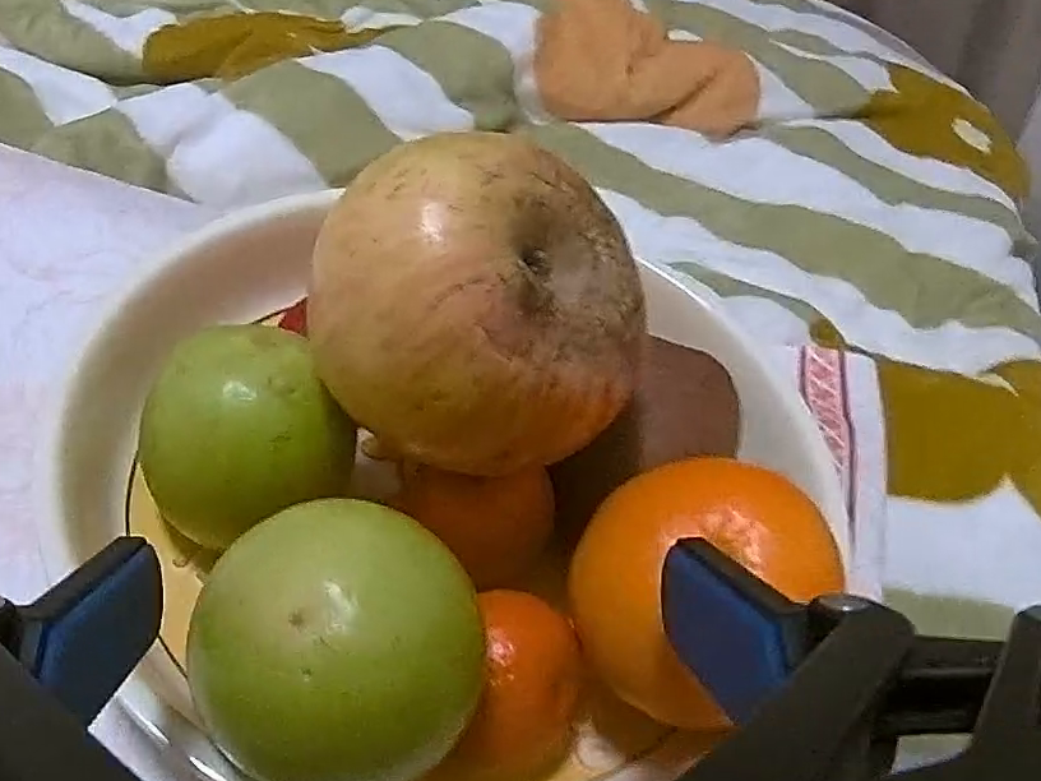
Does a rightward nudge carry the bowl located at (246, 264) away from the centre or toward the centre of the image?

Toward the centre

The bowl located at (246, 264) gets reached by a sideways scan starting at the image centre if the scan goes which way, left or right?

Left

